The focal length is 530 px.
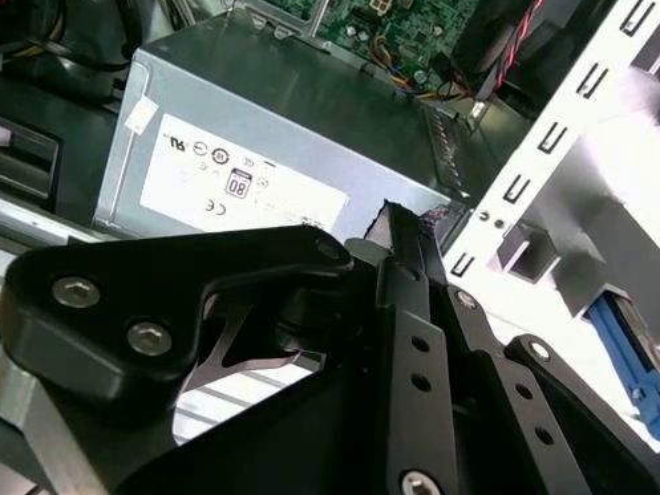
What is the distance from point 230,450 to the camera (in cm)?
6.7

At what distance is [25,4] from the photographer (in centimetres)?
31.6

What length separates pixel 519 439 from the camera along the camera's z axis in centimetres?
7.5

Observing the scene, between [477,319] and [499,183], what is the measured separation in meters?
0.090

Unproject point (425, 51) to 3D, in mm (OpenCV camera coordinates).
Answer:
(58, -118, 316)

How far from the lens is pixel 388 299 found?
0.104 m

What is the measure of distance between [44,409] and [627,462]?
0.092m

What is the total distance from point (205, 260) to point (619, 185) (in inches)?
13.82

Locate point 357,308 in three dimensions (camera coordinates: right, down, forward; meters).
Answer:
(0.006, 0.013, 0.109)

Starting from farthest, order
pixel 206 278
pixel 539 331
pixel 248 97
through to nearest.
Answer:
pixel 539 331, pixel 248 97, pixel 206 278

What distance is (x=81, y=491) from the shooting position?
0.216 feet

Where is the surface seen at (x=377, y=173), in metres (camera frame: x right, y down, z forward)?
(0.019, -0.029, 0.209)

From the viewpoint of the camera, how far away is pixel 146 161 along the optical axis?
21.5cm

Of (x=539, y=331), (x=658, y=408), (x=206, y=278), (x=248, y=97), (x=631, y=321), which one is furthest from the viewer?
(x=539, y=331)

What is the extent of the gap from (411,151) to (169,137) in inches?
4.10

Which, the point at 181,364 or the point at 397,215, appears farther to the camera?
the point at 397,215

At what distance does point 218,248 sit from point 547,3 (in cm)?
14.3

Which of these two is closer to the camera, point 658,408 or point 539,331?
point 658,408

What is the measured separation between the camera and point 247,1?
0.305m

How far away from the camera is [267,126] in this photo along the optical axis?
0.205 meters

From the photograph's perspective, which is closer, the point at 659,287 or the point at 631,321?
the point at 659,287

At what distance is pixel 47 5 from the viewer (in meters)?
0.321

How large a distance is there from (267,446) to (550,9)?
16.9 centimetres
